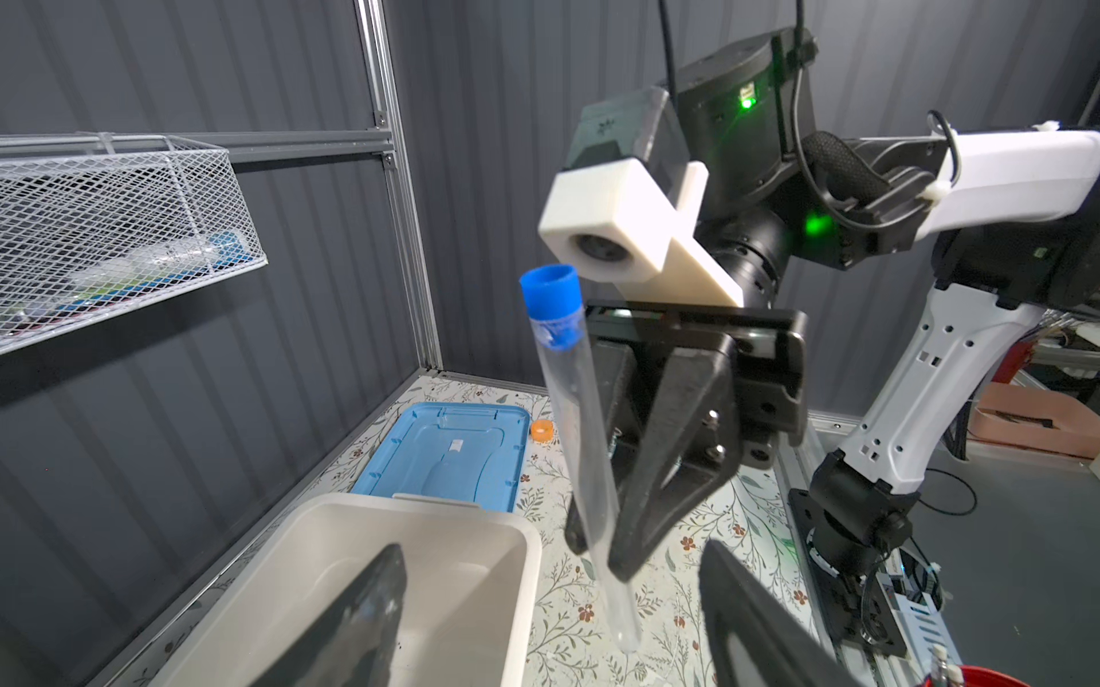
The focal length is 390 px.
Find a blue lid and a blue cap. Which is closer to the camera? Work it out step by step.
Blue lid: pixel (452, 449), depth ≈ 65.7 cm
Blue cap: pixel (552, 284), depth ≈ 9.4 cm
Comparison: 9.4 < 65.7
Closer to the camera: blue cap
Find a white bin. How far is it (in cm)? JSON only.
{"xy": [471, 552], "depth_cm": 35.8}
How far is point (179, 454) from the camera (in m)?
0.467
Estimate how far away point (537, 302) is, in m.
0.096
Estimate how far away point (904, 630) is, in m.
0.422
